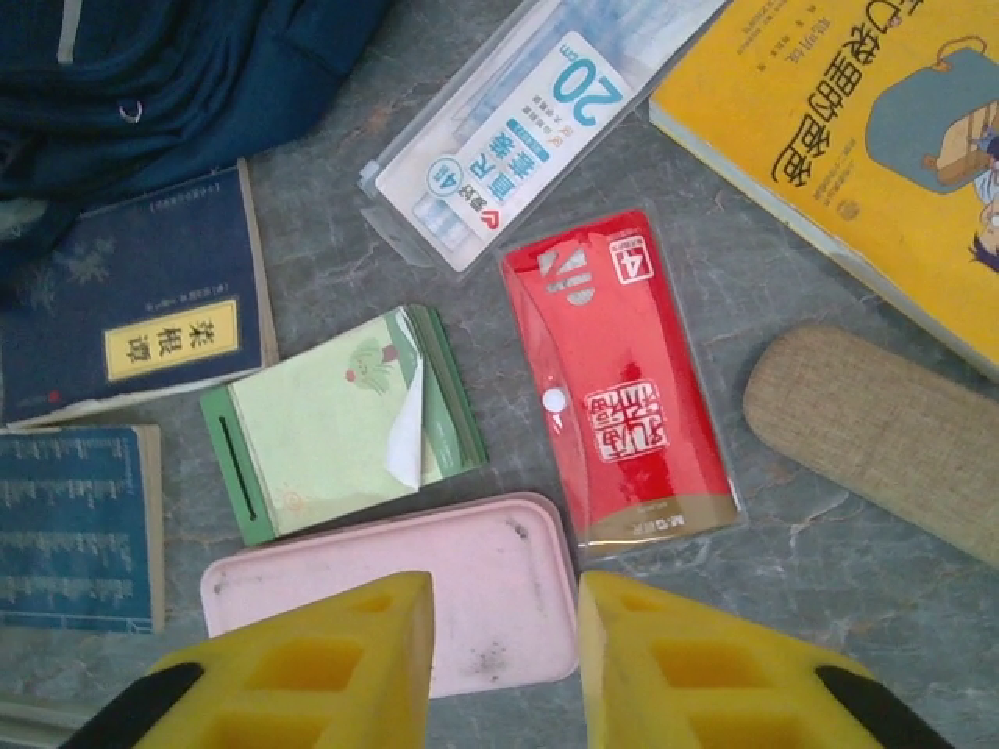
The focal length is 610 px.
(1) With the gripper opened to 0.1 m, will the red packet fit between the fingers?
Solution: yep
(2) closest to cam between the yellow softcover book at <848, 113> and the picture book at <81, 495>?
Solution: the yellow softcover book
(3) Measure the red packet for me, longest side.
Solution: 0.161 m
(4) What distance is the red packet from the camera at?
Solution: 0.308 m
